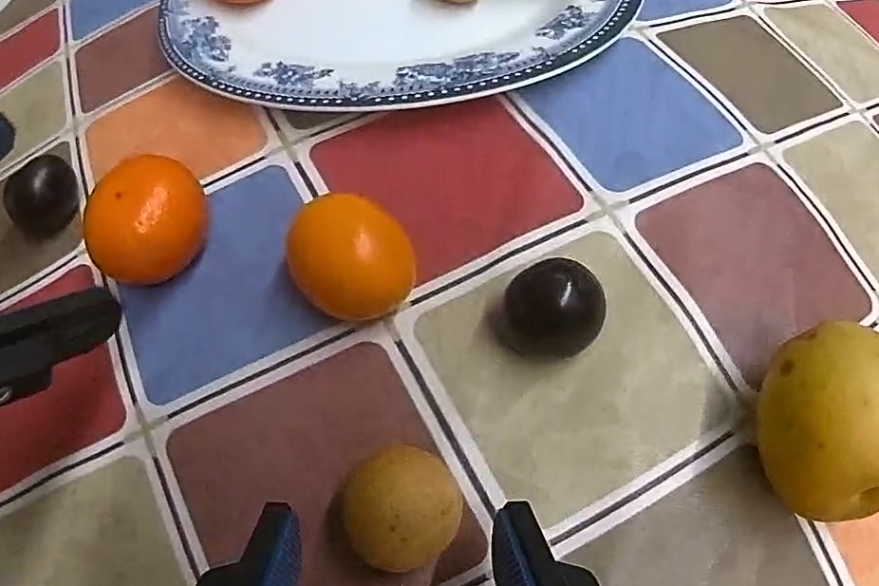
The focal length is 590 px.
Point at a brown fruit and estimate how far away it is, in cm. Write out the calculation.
Pixel: (402, 510)
Opposite edges: (371, 455), (430, 565)
Apparent span = sqrt((430 - 371)^2 + (565 - 455)^2) = 125 px
Real span ≈ 2.8 cm
Distance = focal length * real span / apparent span = 590 * 2.8 / 125 = 13.2 cm
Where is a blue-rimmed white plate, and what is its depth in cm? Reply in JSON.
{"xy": [388, 87], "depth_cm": 18.0}
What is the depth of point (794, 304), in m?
0.151
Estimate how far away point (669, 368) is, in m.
0.148
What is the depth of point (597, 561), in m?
0.132
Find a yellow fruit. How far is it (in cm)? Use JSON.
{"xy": [844, 420], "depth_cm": 10.0}
